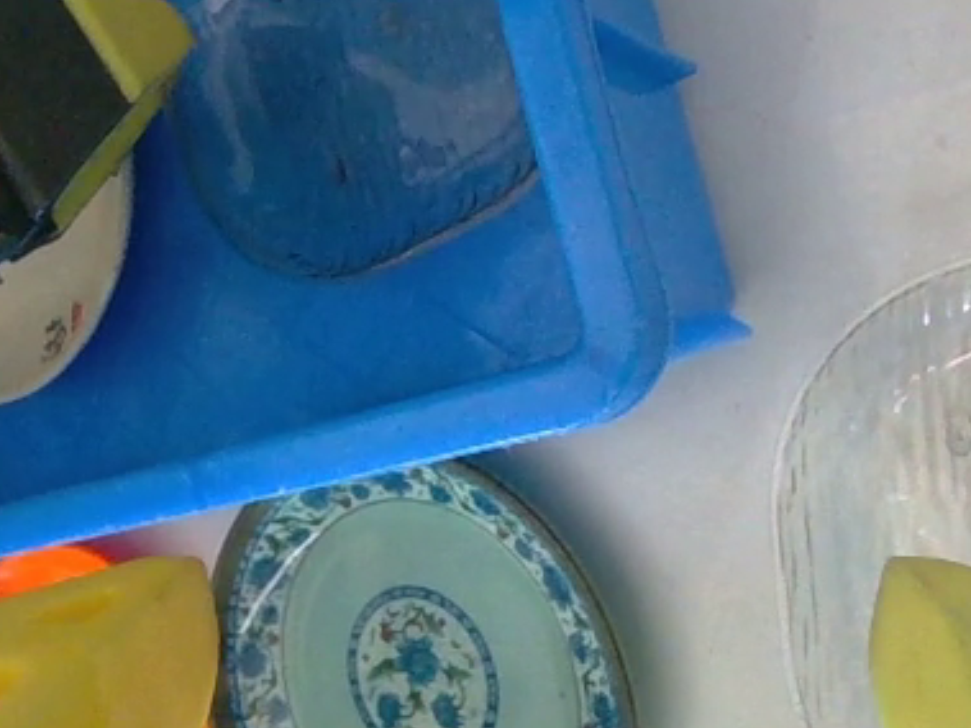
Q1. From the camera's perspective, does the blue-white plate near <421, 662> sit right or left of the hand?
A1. left

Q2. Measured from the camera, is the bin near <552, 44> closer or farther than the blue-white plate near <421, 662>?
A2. closer

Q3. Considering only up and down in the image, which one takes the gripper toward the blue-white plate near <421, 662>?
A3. down

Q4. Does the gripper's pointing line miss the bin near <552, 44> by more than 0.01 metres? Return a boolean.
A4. True

